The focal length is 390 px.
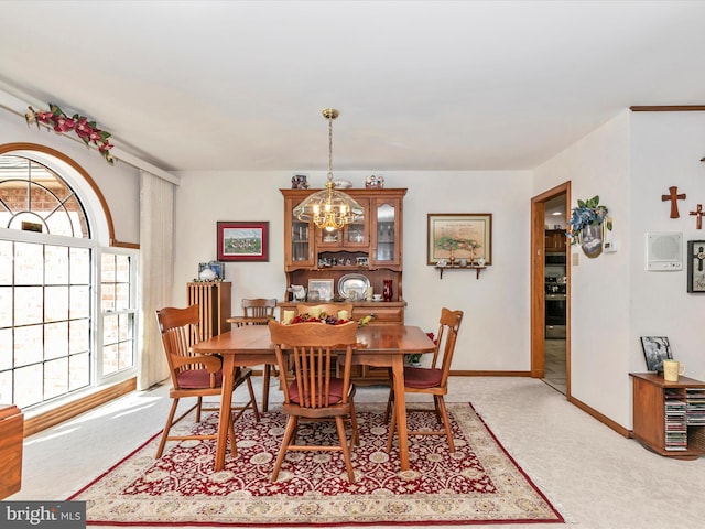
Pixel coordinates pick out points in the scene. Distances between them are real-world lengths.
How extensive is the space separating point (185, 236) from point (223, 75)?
282 centimetres

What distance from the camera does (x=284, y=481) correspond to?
7.66 ft

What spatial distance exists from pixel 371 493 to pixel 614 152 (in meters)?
3.10

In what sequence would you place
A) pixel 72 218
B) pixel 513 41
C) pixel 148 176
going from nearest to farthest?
pixel 513 41 < pixel 72 218 < pixel 148 176

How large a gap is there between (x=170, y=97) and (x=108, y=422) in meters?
2.65

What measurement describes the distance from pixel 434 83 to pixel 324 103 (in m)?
0.81

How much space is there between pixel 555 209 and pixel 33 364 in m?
7.60

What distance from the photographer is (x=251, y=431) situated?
121 inches

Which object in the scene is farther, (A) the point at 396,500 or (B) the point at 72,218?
(B) the point at 72,218

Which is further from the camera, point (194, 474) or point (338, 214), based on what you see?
point (338, 214)

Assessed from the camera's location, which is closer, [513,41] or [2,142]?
[513,41]

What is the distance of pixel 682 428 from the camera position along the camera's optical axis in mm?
2625

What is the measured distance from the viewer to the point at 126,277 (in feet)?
14.1

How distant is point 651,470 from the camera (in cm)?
247

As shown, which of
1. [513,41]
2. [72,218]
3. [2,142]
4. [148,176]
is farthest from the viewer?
[148,176]

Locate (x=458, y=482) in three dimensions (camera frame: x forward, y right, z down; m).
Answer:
(2.31, 0.62, 1.28)

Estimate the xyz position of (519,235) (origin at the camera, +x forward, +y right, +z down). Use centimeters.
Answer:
(477, 202, -35)

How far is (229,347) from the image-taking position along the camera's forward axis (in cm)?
249

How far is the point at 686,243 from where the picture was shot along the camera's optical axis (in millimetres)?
2971

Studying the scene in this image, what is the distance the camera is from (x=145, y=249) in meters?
4.25

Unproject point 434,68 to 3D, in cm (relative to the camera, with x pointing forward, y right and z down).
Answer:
(239, 50, -119)

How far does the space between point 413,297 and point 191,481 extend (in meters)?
3.10

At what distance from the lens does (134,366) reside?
4.31m
